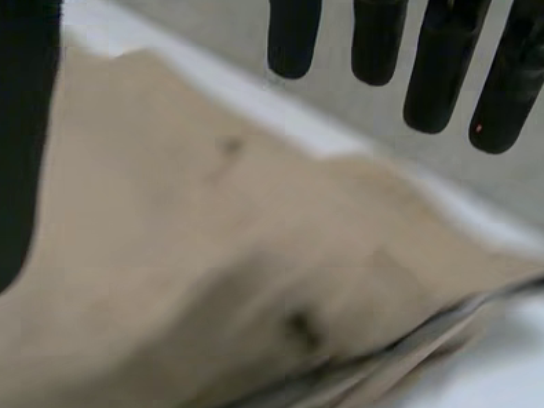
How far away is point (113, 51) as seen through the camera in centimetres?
65.4

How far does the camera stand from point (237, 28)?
0.710 metres

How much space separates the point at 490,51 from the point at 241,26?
0.998ft

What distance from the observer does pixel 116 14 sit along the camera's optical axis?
0.752 metres

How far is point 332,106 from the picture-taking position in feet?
2.230

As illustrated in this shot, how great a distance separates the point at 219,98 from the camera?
2.110 feet

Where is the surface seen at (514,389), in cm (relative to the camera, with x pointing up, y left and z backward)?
(-14.4, -18.8, -40.8)

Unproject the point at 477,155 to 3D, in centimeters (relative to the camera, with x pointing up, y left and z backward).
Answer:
(5.5, -23.4, -62.0)

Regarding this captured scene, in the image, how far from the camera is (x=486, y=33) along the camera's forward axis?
1.926 ft

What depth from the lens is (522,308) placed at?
0.502 meters

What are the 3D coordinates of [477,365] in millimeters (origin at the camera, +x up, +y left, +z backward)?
(-128, -162, -417)

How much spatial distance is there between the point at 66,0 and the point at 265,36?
0.893ft

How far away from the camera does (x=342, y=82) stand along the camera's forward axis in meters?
0.668

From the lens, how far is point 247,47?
0.710 m
